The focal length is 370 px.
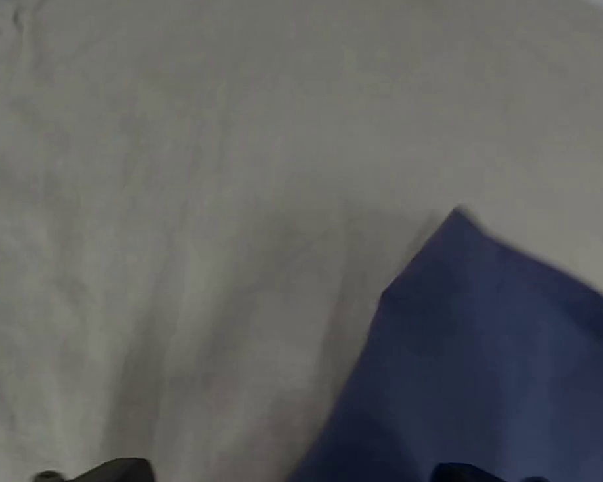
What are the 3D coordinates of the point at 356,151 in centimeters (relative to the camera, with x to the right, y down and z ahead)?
(2.9, -4.8, 19.6)

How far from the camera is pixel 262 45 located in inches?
10.39

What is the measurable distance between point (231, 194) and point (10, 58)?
1.201 ft

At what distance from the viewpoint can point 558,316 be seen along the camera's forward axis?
5.45 inches

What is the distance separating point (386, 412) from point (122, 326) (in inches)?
4.30

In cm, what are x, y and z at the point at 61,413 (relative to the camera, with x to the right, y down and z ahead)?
(-9.7, 6.6, 11.8)

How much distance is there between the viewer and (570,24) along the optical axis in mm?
370

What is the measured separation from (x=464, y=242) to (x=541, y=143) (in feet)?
0.40

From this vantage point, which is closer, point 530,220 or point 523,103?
point 530,220

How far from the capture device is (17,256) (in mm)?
159

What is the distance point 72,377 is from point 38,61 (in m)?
0.33

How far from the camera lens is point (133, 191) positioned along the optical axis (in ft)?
0.59

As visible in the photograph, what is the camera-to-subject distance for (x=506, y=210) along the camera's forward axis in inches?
6.97

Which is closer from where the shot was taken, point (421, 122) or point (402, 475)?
point (402, 475)

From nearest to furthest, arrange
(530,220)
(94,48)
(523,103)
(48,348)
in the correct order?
(48,348), (530,220), (523,103), (94,48)

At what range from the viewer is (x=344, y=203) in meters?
0.17

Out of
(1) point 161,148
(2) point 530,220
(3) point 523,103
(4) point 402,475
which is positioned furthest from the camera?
(3) point 523,103

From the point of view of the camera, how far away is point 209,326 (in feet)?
0.46

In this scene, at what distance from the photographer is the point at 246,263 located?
6.15 inches

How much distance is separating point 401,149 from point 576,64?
0.28 m

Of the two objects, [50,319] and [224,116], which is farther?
[224,116]

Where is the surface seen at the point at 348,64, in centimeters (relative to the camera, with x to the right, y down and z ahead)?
(3.3, -12.6, 24.8)

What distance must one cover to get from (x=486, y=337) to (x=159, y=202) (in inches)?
6.26
